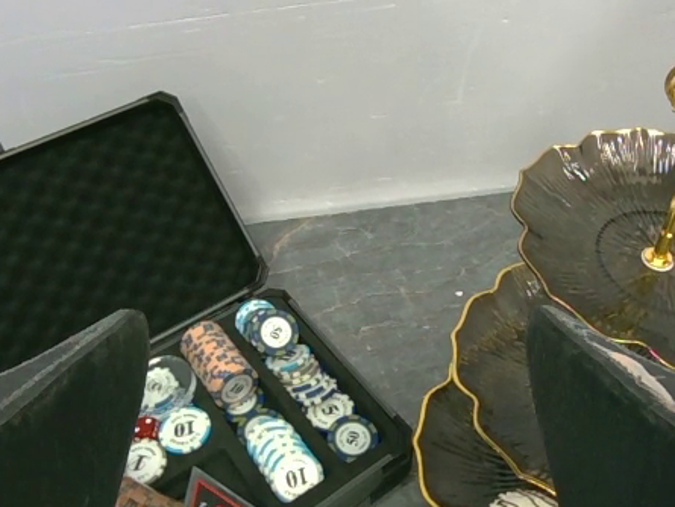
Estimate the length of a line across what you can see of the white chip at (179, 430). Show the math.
True span ≈ 3.9 cm
Endpoints: (160, 430), (210, 430)
Span in pixels = 210 − 160 = 50 px
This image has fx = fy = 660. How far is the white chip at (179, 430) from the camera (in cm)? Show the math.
Distance = focal length × true span ÷ span in pixels = 660 × 3.9 ÷ 50 = 51.5 cm
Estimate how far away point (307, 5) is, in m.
0.640
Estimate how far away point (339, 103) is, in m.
0.711
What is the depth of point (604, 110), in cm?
74.3
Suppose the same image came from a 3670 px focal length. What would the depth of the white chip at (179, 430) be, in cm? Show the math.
Distance = focal length × true span ÷ span in pixels = 3670 × 3.9 ÷ 50 = 286.3 cm
